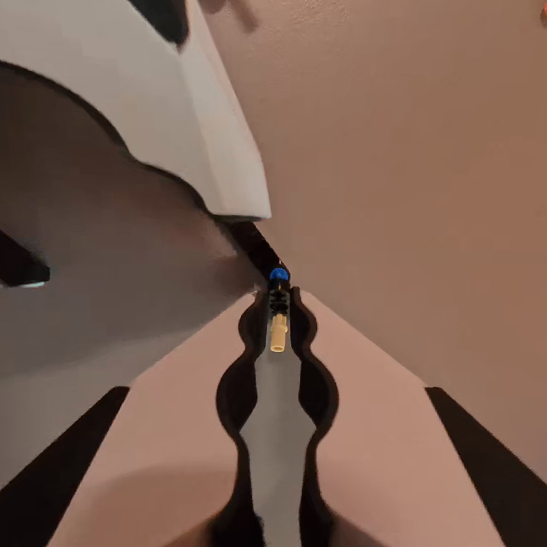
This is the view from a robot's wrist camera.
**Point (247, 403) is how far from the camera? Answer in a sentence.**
As far as I can tell, point (247, 403) is 10.4 centimeters from the camera.

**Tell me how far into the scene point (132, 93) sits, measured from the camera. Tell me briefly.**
The depth of point (132, 93) is 8.6 centimeters.

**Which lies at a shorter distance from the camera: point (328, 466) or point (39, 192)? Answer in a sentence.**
Of point (328, 466) and point (39, 192), the shallower in depth is point (328, 466).

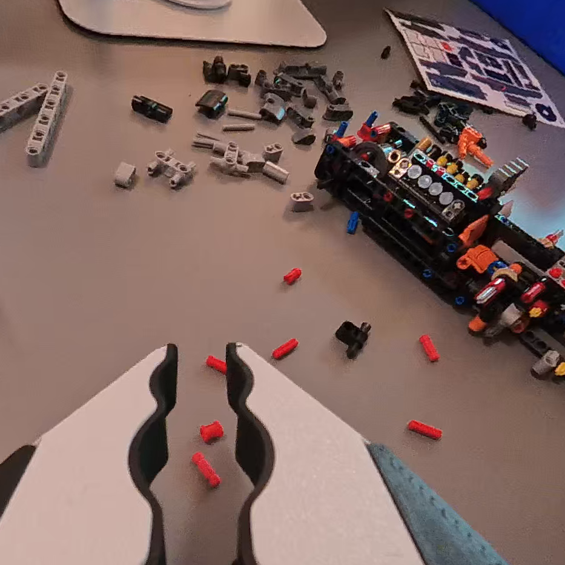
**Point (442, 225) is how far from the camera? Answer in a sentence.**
As far as I can tell, point (442, 225) is 31.5 centimeters from the camera.

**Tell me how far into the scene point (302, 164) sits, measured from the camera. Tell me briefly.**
The depth of point (302, 164) is 36.4 centimeters.

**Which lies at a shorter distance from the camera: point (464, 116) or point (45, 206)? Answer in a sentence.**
Of point (464, 116) and point (45, 206), the shallower in depth is point (45, 206).

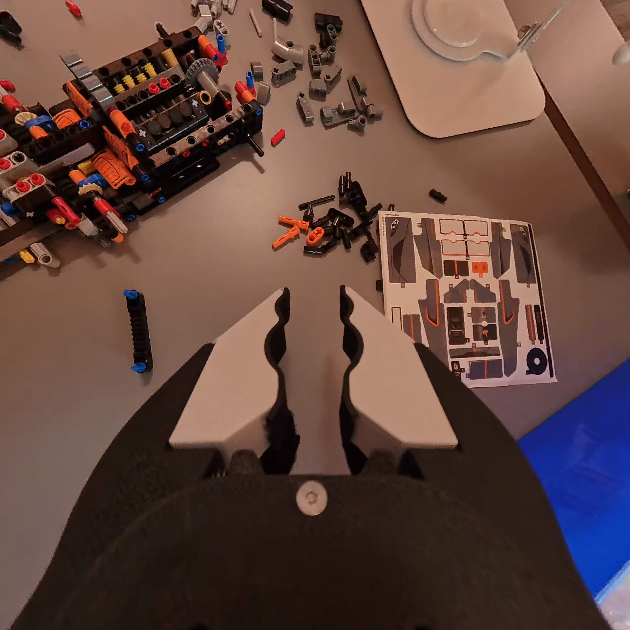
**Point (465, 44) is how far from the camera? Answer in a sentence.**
As far as I can tell, point (465, 44) is 25.8 centimeters from the camera.

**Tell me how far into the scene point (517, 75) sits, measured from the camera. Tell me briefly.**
The depth of point (517, 75) is 27.6 centimeters.

